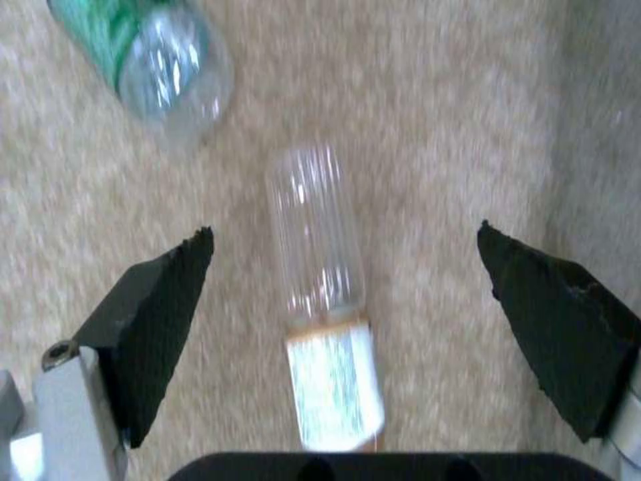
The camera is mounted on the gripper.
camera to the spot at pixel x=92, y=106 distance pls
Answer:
8.3 inches
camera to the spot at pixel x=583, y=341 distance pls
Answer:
3.1 inches
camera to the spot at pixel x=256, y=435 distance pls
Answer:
8.5 inches
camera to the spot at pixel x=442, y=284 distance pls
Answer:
10.3 inches
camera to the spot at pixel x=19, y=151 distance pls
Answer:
7.8 inches
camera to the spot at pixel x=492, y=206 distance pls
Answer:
11.0 inches
